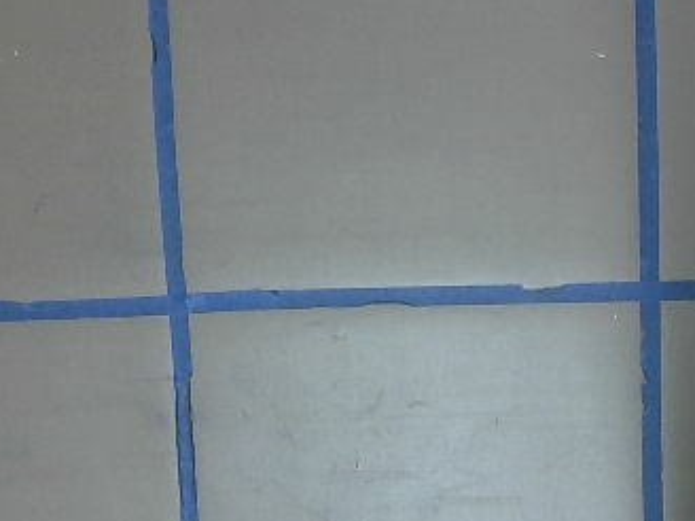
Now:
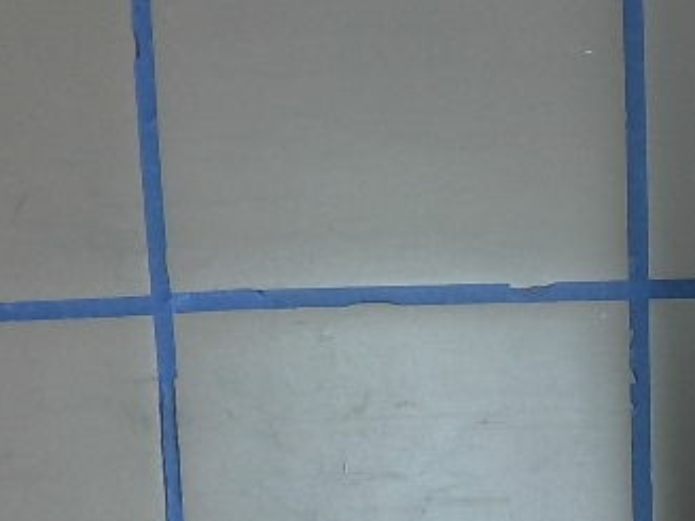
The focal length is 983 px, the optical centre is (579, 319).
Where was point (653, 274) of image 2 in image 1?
[664, 276]
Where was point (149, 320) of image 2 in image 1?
[165, 320]
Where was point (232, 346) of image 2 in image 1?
[247, 346]
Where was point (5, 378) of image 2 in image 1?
[23, 376]
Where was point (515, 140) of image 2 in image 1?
[528, 142]
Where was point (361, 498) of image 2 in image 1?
[374, 497]
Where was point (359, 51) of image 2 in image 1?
[373, 54]
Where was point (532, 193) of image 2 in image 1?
[545, 195]
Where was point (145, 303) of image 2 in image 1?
[161, 303]
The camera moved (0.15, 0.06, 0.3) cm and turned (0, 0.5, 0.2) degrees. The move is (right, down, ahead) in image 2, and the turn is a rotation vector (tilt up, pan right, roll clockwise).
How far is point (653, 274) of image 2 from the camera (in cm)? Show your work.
Same point in image 1: (664, 276)
Lens distortion: small
Without the rotation = (664, 276) rotated by (0, -0.5, -0.2) degrees = (655, 276)
Shift in x = 655 - 653 = 2 px, too small to triangulate
Estimated depth ~ 48.1 cm
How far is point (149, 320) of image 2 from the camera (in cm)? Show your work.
Same point in image 1: (165, 320)
Lens distortion: small
Without the rotation = (165, 320) rotated by (0, -0.5, -0.2) degrees = (155, 321)
Shift in x = 155 - 149 = 6 px, too small to triangulate
Estimated depth ~ 49.2 cm
